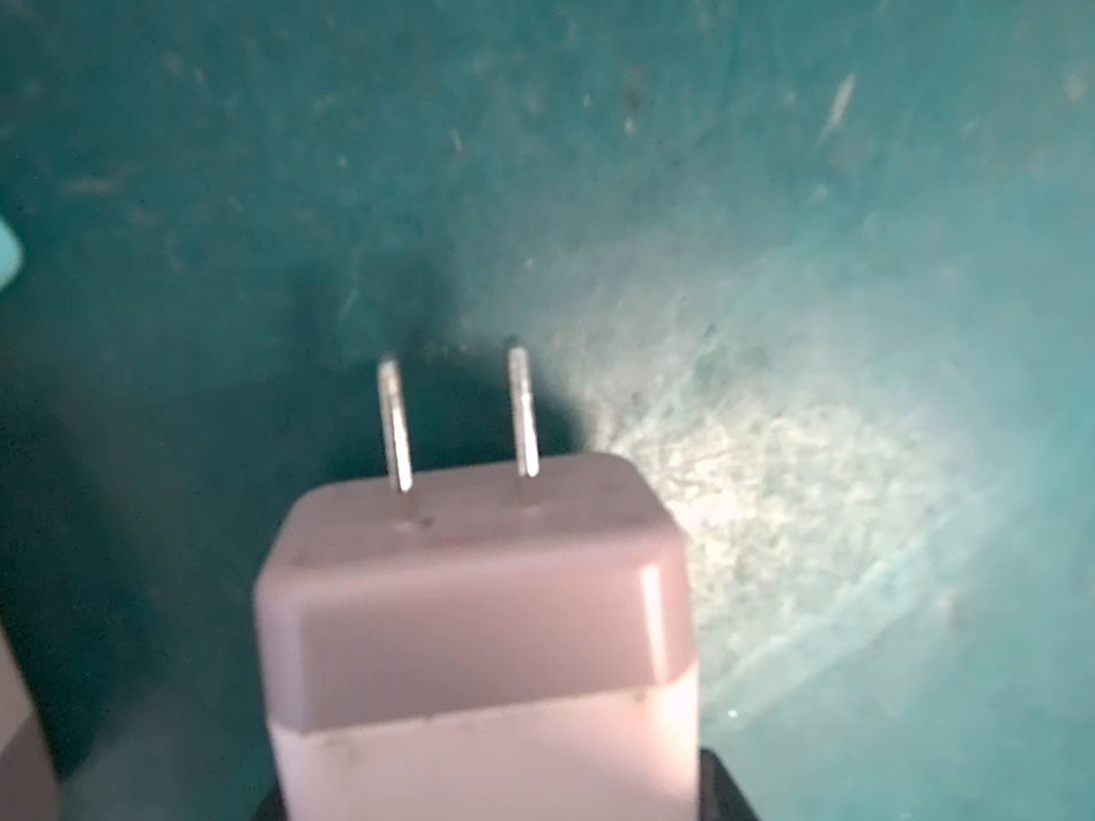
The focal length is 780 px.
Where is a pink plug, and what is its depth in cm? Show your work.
Location: (476, 628)
Edges: (261, 658), (694, 651)
Apparent span = sqrt((694 - 261)^2 + (658 - 651)^2) = 433 px
Actual span ≈ 4.0 cm
Distance from the camera = focal length * actual span / apparent span = 780 * 4.0 / 433 = 7.2 cm
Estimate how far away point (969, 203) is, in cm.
10.2
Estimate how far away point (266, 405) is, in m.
0.09
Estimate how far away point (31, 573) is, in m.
0.09
